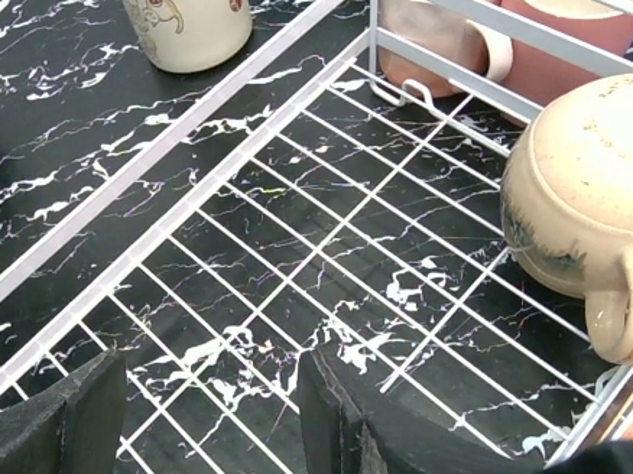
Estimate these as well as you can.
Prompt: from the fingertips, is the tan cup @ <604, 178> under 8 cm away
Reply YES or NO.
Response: NO.

